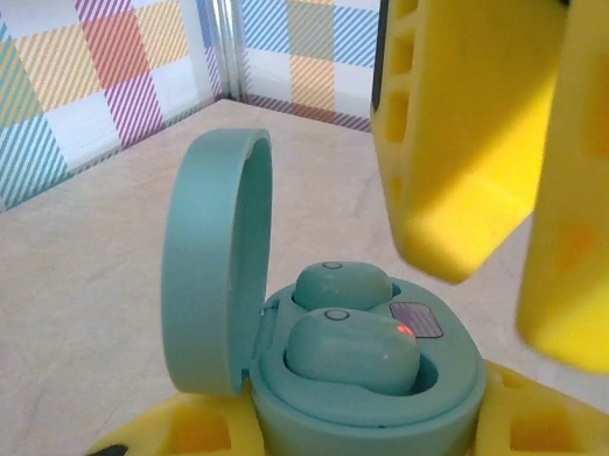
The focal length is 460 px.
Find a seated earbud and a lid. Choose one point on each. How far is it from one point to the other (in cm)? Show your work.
Seated earbud: at (358, 286), depth ≈ 9.1 cm
Lid: at (216, 247), depth ≈ 5.2 cm
Gap across the image ≈ 1.8 cm
Depth gap = 9.1 - 5.2 = 3.9 cm
Distance = sqrt(gap across the image^2 + depth gap^2) = sqrt(1.8^2 + 3.9^2) = 4.3 cm
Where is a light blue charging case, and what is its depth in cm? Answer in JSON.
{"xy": [345, 440], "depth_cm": 5.8}
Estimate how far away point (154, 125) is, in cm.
72.8
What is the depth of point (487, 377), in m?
0.075
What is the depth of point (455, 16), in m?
0.077
